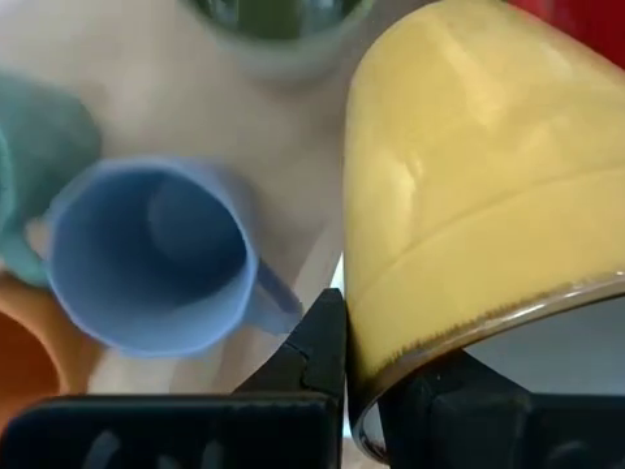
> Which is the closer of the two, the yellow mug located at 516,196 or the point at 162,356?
the yellow mug located at 516,196
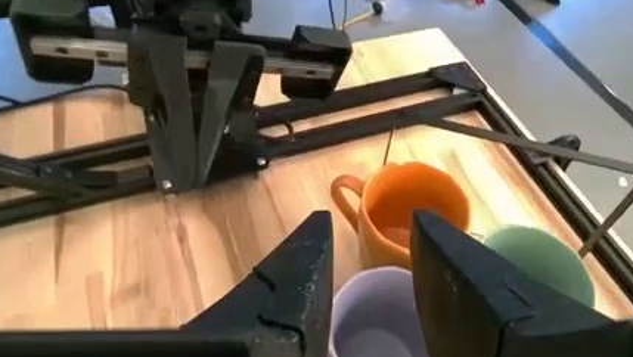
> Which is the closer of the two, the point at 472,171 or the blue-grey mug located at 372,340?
the blue-grey mug located at 372,340
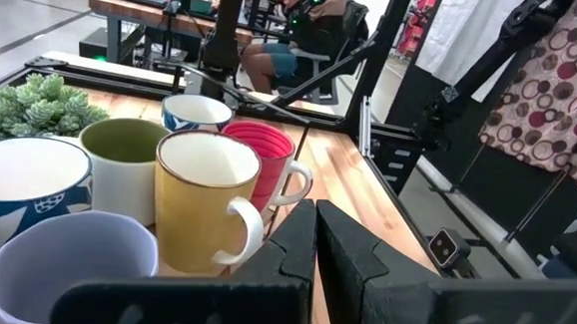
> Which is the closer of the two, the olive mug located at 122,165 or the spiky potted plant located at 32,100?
the olive mug
